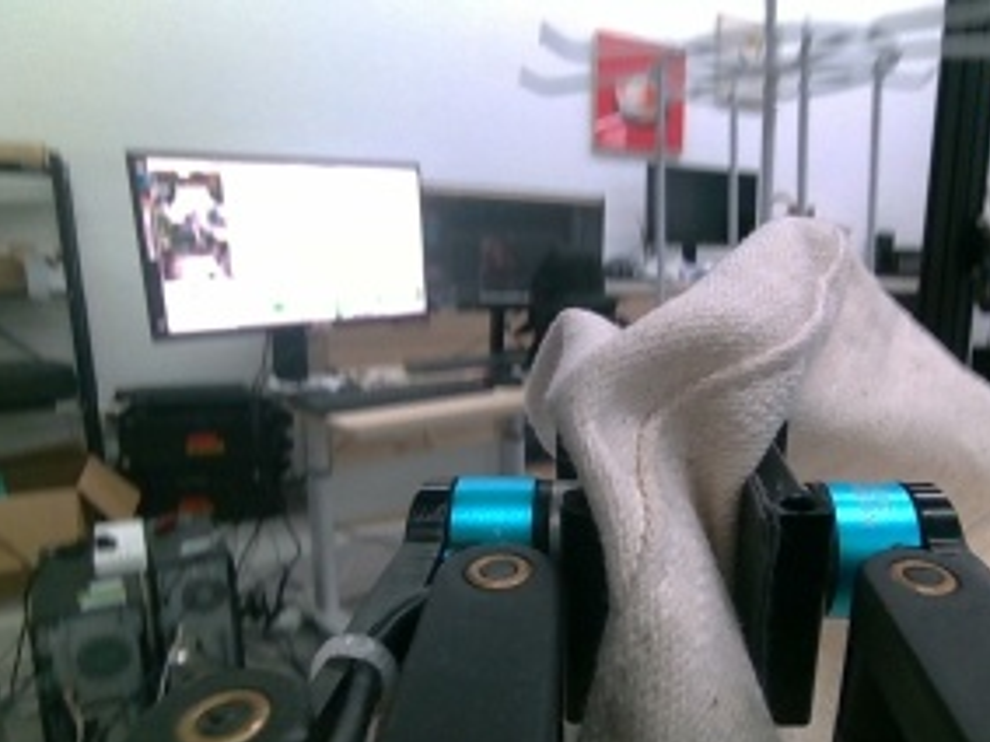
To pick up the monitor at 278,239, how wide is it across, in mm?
363
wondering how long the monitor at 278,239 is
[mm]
603
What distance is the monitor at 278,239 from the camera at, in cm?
163.5
